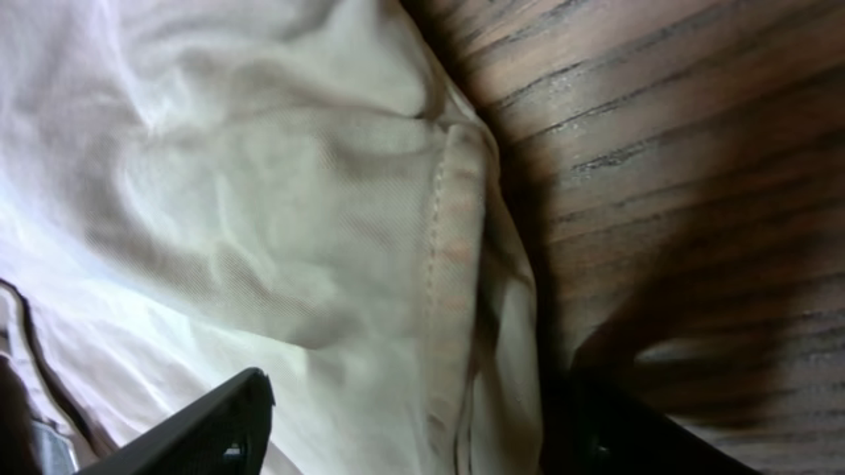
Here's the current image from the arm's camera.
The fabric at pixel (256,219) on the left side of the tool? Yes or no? yes
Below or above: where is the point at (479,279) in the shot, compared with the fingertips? above
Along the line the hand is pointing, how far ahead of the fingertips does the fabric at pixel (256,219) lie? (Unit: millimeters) 40
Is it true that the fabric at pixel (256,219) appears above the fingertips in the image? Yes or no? yes
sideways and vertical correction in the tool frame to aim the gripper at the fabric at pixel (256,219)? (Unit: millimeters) 46 to the left, 25 up
